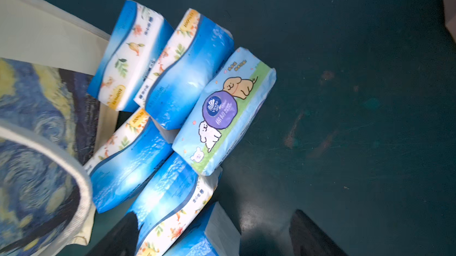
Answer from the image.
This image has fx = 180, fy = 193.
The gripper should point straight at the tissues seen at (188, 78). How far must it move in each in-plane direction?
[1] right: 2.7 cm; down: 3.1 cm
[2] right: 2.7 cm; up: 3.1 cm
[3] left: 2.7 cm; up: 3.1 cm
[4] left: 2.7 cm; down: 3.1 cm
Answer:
[3] left: 2.7 cm; up: 3.1 cm
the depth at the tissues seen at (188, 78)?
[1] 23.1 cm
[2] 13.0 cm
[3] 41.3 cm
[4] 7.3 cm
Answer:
[1] 23.1 cm
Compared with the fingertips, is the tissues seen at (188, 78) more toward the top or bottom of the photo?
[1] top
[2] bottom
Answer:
[1] top
